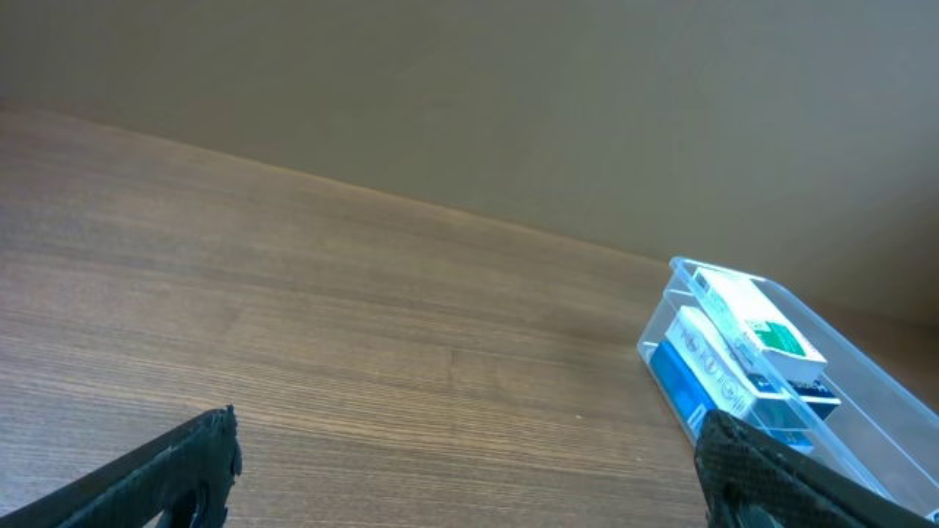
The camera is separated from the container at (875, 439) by 13.9 inches.
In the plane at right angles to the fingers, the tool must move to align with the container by 11.9 inches to the right and 7.9 inches down.
